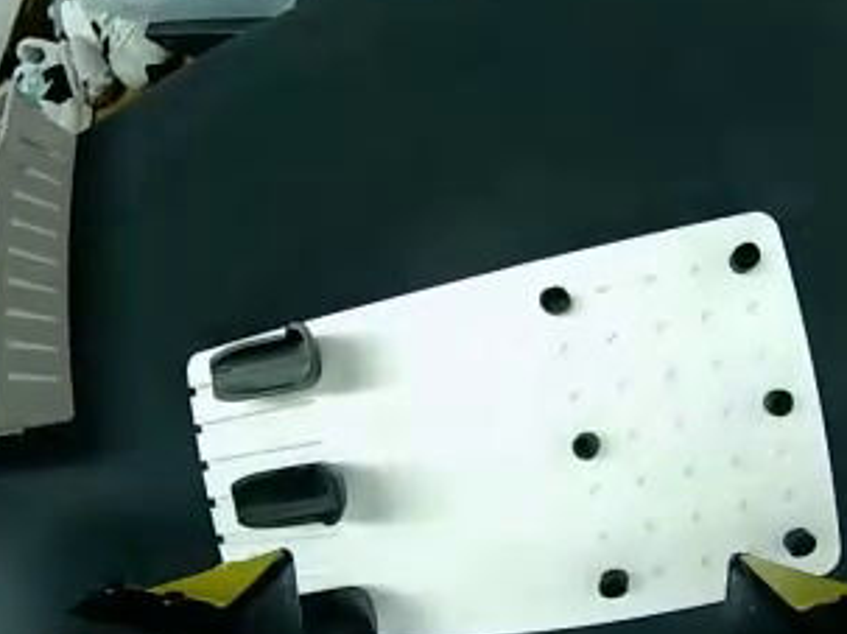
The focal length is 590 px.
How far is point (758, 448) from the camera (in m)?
0.224
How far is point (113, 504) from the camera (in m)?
0.304
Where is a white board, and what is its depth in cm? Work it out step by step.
Position in the image: (454, 400)
Edges: (476, 277), (555, 626)
Span in the image = sqrt((555 - 476)^2 + (626 - 277)^2) = 358 px
True span: about 15.7 cm
Depth = focal length * true span / span in the image = 590 * 15.7 / 358 = 25.9 cm
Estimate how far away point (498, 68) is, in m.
0.266
